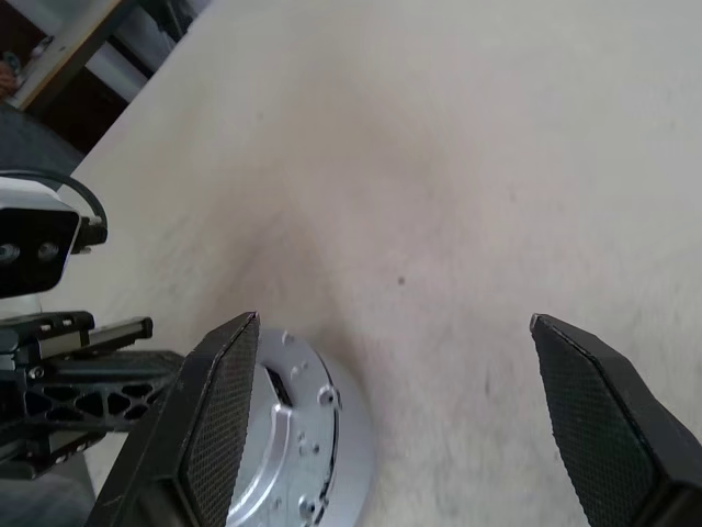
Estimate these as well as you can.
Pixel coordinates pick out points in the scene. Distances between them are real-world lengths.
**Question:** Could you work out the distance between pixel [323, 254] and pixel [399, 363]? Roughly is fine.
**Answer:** I get 8 cm.

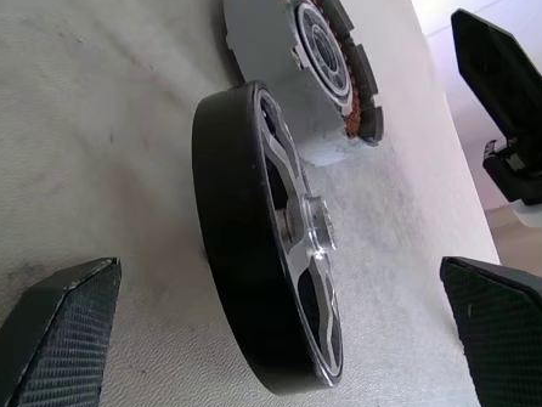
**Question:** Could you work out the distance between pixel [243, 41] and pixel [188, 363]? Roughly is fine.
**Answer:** I get 12 cm.

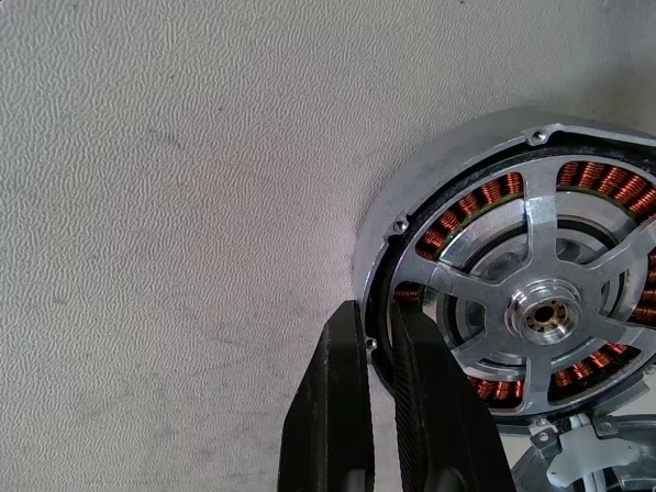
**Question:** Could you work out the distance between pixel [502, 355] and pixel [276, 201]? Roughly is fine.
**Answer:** I get 7 cm.

